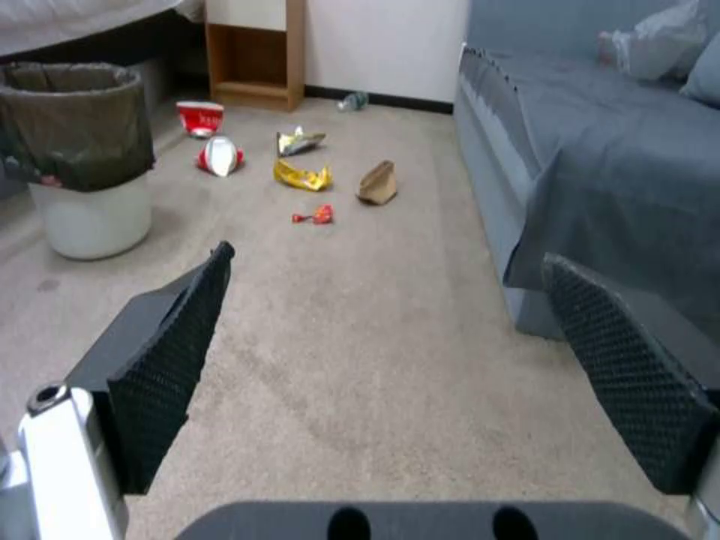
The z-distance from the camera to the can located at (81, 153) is 26 inches.
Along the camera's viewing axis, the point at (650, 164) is 20 inches out.
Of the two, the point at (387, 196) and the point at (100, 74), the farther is the point at (387, 196).
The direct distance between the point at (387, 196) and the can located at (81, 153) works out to 29 inches.
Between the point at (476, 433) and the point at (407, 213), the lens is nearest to the point at (476, 433).
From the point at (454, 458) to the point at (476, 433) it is 2 inches.
